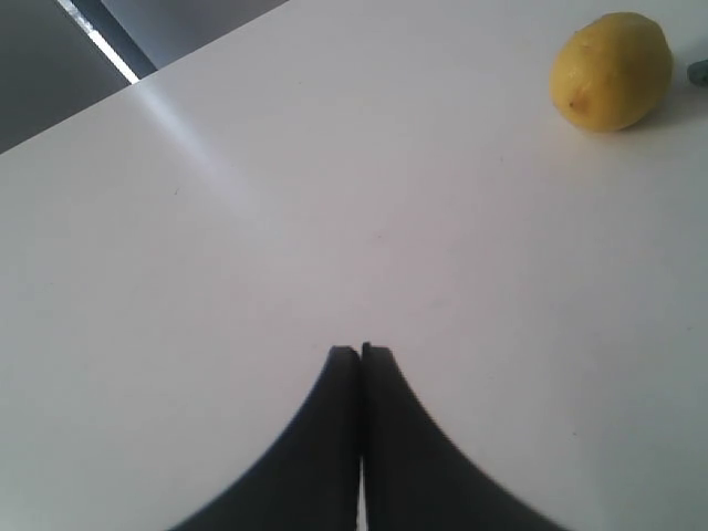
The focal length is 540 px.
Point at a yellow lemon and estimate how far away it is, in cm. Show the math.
Pixel: (611, 72)
Edge pixels: (583, 27), (640, 119)
Size in the image = √((640 - 583)² + (119 - 27)²) = 108 px
Actual size ≈ 5.6 cm
Depth = focal length · actual size / size in the image = 540 · 5.6 / 108 = 28.0 cm
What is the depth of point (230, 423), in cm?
28.7
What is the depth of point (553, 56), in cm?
37.1
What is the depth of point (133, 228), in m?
0.478
